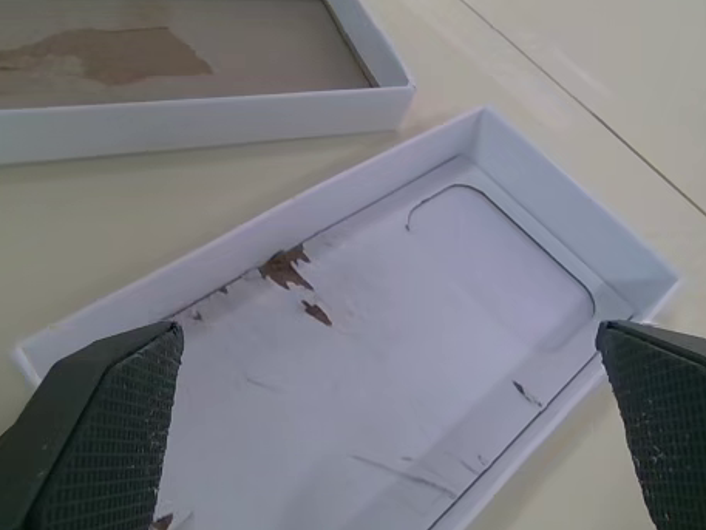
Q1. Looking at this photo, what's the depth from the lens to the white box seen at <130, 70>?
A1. 23.5 centimetres

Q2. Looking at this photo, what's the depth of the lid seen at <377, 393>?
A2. 18.2 centimetres

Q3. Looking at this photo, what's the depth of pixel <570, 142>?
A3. 29.0 centimetres

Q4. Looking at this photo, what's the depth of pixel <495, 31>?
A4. 33.4 centimetres

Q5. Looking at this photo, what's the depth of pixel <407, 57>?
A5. 29.7 centimetres

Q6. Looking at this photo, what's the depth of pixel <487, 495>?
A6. 15.1 centimetres

